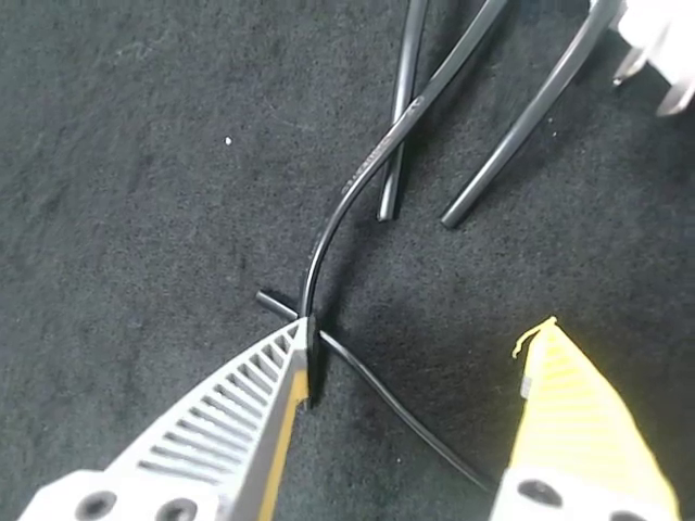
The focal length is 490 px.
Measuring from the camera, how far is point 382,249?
141mm

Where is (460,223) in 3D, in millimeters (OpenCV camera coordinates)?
(35, -9, 137)

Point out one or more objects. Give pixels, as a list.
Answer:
- black cable (324, 241)

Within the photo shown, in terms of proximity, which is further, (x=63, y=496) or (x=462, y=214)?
(x=462, y=214)

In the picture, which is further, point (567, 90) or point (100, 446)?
point (100, 446)

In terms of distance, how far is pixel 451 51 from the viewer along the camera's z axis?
14.1 cm

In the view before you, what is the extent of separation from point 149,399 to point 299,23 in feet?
0.415

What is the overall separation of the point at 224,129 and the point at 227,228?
0.032 meters

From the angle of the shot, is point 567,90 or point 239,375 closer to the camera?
point 239,375

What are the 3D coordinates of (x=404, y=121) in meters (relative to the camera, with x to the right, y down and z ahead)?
(0.019, -0.037, 0.136)

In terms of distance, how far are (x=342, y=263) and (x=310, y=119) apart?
0.045 m

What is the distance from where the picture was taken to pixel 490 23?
13.9 cm

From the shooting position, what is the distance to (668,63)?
11.0cm

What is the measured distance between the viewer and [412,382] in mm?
136

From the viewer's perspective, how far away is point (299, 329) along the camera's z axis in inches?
4.76

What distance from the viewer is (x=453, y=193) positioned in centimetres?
13.8

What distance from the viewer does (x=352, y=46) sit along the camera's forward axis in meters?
0.149

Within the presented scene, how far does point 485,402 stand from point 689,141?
84 mm
